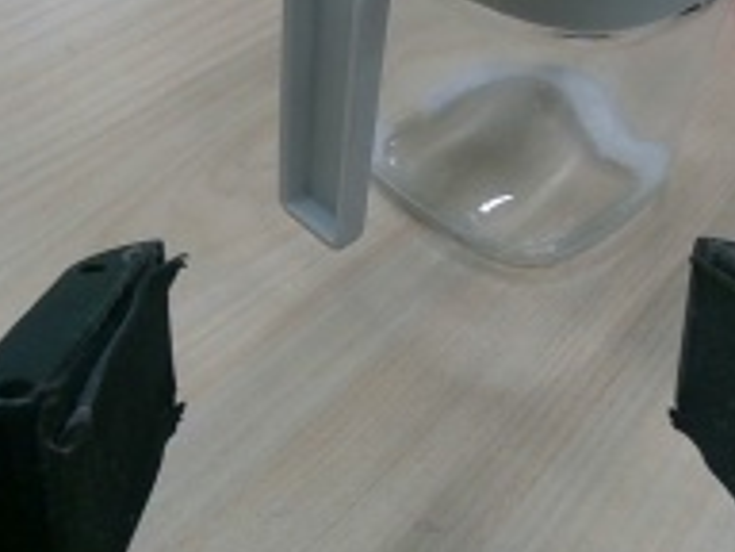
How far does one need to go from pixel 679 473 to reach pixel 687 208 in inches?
3.25

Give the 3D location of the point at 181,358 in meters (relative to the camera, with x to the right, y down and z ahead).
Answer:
(-0.041, 0.018, 0.183)

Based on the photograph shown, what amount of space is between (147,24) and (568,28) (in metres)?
0.172

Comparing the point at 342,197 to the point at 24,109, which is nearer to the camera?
the point at 342,197

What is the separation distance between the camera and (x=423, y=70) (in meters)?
0.261

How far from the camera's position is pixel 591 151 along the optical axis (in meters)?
0.235

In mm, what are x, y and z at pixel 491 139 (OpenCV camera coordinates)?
(36, -39, 238)

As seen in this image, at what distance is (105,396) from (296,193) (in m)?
0.108

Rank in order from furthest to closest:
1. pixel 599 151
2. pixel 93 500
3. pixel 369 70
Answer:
1. pixel 599 151
2. pixel 369 70
3. pixel 93 500

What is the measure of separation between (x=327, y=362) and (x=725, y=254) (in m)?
0.105

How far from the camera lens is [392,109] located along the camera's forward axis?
24.7 cm

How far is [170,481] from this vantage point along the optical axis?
0.162m

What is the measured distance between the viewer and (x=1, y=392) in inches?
2.73

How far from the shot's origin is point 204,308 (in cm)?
19.3

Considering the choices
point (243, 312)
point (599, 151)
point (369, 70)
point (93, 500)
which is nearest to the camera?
point (93, 500)

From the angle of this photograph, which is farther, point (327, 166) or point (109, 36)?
point (109, 36)

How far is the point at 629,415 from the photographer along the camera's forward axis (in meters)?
0.176

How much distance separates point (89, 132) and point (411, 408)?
0.422 ft

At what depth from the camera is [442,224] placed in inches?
8.33

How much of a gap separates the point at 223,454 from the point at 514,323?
7.2cm

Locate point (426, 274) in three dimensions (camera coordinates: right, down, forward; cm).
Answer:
(1.4, -0.1, 20.3)

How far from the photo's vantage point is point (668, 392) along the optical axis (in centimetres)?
18.0

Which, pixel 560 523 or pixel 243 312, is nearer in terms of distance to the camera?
pixel 560 523
